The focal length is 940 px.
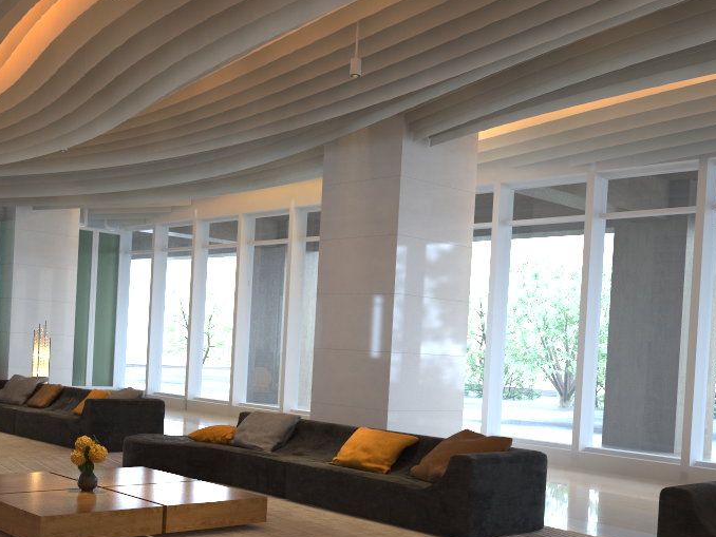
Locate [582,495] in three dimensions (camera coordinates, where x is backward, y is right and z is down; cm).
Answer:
(-866, 211, 213)

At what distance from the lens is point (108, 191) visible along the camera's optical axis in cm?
1467

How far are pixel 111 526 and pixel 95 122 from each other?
6456 mm

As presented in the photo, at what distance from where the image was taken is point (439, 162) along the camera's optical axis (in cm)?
1050

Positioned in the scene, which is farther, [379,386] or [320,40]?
[379,386]

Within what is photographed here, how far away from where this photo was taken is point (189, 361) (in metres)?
16.9

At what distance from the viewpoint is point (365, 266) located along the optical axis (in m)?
10.3

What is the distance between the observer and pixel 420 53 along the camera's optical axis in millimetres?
7979

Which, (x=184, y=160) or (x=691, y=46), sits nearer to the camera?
(x=691, y=46)

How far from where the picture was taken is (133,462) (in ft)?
27.1

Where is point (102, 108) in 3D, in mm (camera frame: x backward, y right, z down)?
(-9949, -2656, -1657)

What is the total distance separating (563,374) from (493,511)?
551 centimetres

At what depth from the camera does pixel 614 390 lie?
35.8 feet

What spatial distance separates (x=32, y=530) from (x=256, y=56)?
552 centimetres

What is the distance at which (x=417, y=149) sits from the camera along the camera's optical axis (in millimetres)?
10261

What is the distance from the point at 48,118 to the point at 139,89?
6.80 ft

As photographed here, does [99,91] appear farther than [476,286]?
No

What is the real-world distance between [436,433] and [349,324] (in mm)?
1565

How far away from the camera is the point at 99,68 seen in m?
9.43

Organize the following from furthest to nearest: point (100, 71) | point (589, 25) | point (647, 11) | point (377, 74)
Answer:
1. point (100, 71)
2. point (377, 74)
3. point (589, 25)
4. point (647, 11)

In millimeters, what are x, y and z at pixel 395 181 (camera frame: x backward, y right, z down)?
(-10108, 397, -909)

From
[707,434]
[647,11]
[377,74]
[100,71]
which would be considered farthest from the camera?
[707,434]

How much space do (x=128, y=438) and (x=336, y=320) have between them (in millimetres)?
2957
